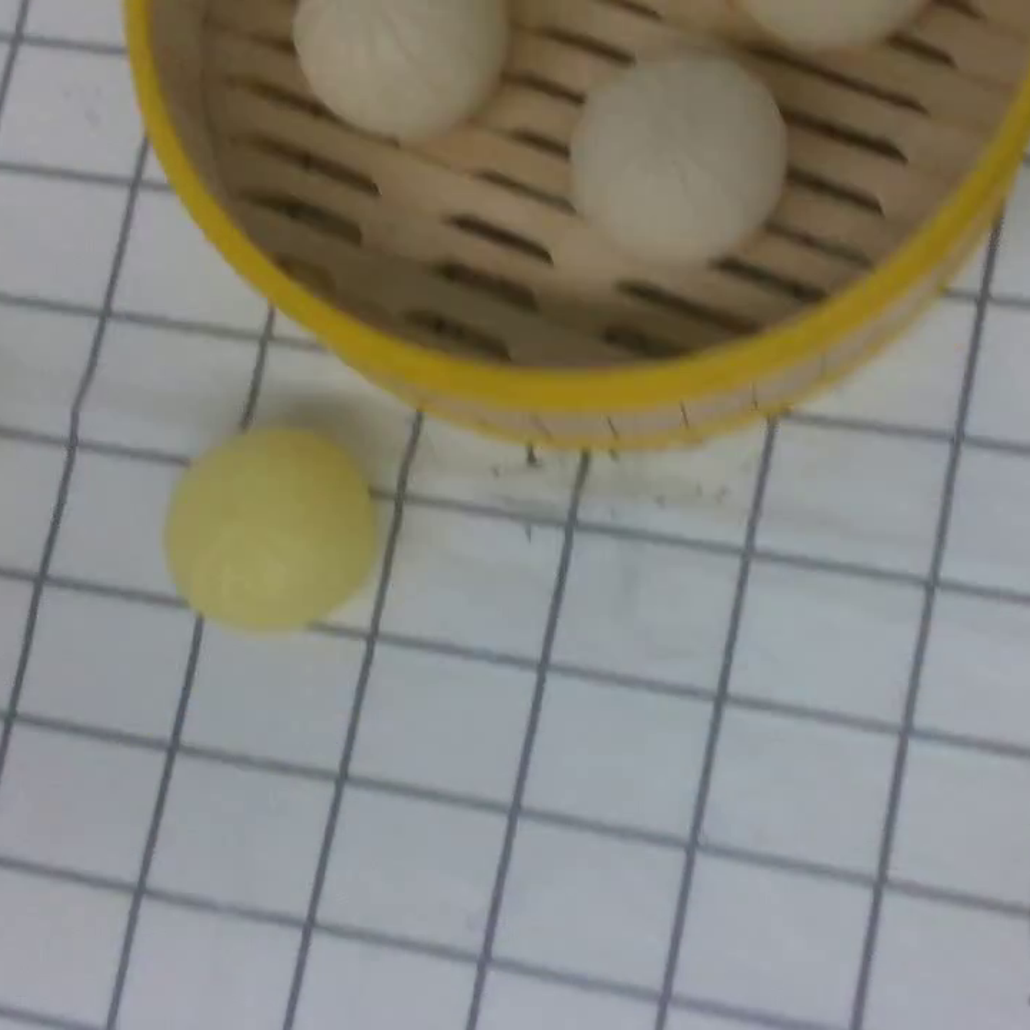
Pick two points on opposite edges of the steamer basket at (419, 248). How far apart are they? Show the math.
True span ≈ 18.1 cm
Edge pixels: (200, 223), (989, 223)
Span in pixels = 989 − 200 = 789 px
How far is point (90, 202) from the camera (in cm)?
38.0
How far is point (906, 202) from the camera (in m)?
0.305
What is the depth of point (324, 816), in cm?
34.8
